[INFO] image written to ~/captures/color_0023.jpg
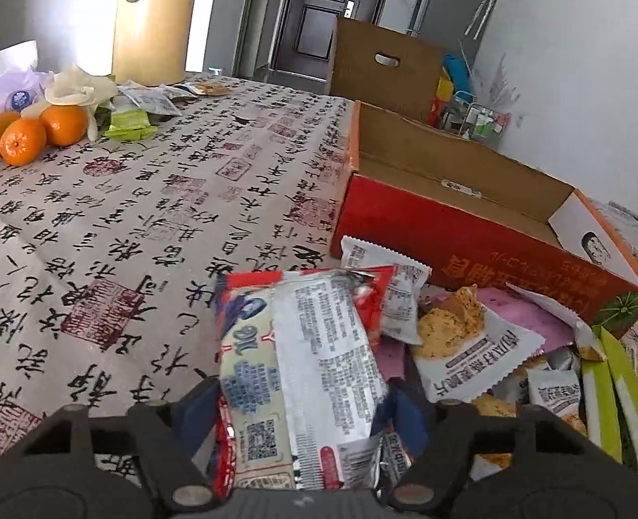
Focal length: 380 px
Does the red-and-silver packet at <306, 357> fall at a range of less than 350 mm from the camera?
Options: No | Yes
Yes

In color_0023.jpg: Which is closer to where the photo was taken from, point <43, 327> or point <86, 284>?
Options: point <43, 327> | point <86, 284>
point <43, 327>

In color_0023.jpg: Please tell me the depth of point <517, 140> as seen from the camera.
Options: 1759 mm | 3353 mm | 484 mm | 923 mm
1759 mm

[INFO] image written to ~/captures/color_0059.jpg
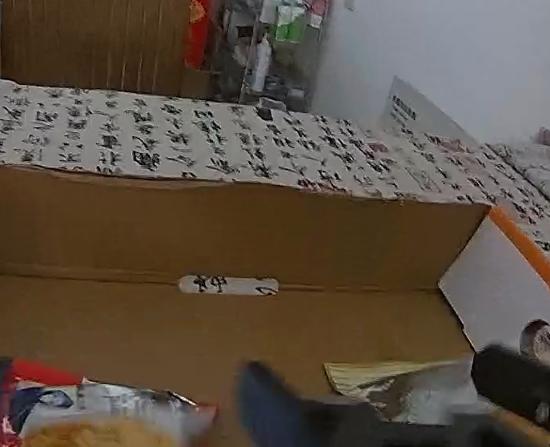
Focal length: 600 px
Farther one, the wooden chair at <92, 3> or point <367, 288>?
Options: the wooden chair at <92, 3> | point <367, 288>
the wooden chair at <92, 3>

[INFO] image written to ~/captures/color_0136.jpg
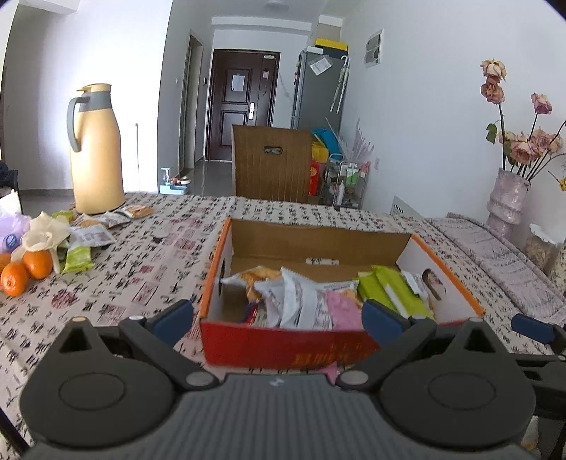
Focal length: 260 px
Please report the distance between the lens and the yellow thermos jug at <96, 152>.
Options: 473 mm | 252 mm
473 mm

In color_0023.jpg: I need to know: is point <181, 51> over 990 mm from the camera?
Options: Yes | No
No

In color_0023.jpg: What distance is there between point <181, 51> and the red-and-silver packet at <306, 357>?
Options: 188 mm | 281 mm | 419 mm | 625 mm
625 mm

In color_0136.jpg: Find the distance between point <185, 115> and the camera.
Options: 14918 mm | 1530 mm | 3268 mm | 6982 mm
3268 mm

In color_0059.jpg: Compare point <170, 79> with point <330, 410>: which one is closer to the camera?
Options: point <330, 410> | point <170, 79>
point <330, 410>

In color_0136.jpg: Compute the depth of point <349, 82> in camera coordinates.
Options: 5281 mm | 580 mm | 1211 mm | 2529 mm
2529 mm

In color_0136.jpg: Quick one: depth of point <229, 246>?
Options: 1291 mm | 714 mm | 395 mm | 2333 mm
395 mm

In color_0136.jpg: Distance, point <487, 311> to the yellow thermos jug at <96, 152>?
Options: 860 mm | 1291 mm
860 mm

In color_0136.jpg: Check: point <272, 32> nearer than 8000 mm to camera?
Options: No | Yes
Yes

